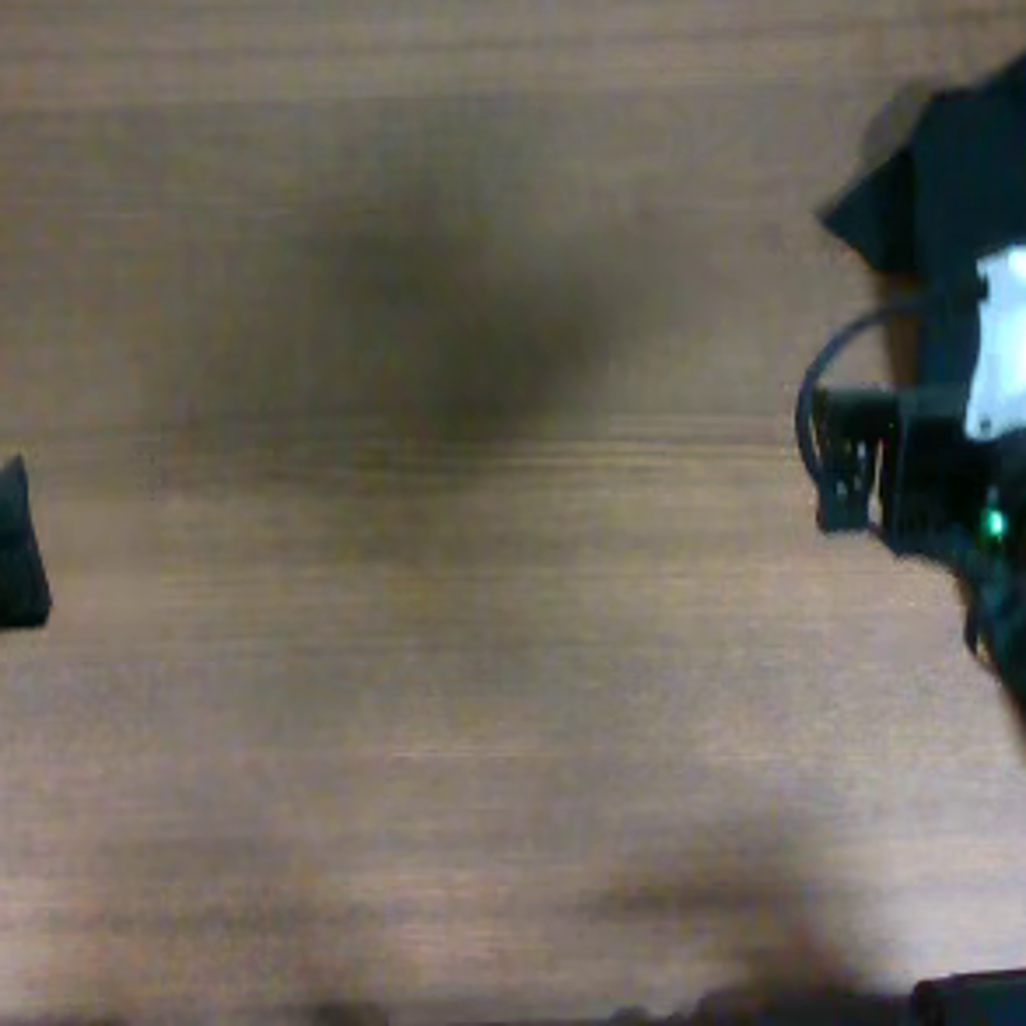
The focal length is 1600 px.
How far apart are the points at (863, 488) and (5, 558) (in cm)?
37.0
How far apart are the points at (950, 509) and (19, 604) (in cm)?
40.3
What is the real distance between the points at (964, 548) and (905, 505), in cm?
3.5
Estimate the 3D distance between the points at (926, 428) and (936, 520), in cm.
4.2
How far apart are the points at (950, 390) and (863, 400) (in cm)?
3.6
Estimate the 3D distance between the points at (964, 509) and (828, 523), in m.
0.06
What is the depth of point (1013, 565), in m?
0.61
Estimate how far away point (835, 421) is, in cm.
65.7
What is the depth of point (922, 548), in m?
0.66
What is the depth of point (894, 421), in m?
0.65
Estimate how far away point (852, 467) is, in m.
0.67
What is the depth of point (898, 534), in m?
0.66
